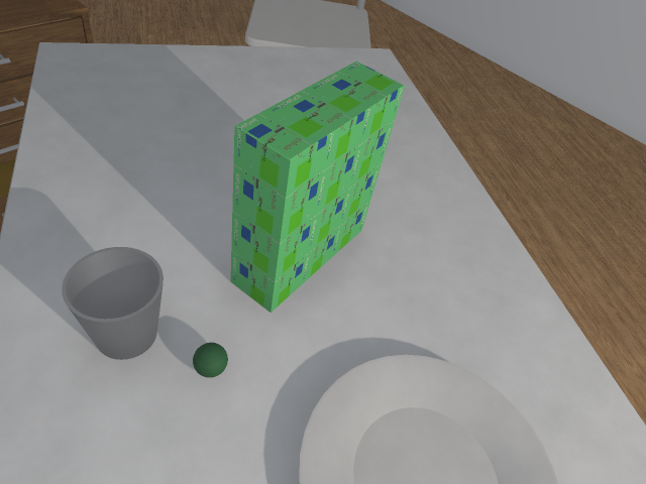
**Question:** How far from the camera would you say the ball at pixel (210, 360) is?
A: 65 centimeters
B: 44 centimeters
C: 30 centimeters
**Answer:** B

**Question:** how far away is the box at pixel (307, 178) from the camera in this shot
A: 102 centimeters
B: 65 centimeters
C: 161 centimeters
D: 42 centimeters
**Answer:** D

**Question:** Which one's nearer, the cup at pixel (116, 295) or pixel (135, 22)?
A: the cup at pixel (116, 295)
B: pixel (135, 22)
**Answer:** A

